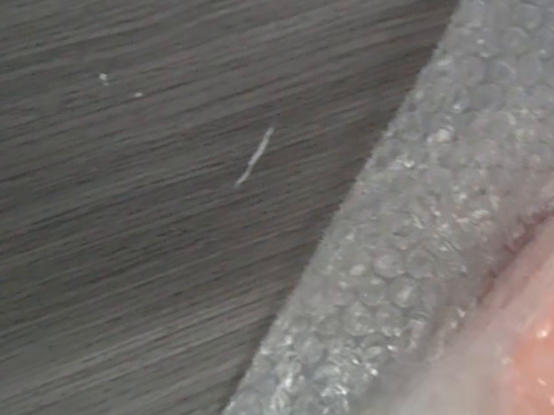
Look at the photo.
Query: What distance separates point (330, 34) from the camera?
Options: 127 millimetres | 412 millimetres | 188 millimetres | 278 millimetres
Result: 188 millimetres
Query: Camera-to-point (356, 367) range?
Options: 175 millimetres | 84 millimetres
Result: 175 millimetres
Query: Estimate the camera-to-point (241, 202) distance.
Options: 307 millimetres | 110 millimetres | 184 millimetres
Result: 184 millimetres
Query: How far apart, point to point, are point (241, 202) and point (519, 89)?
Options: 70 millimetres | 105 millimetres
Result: 105 millimetres
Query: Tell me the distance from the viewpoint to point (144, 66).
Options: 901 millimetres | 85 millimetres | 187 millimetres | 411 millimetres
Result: 187 millimetres
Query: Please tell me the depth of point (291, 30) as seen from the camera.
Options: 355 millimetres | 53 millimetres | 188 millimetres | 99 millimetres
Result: 188 millimetres
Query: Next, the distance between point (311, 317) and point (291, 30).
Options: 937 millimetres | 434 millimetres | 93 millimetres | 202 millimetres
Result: 93 millimetres
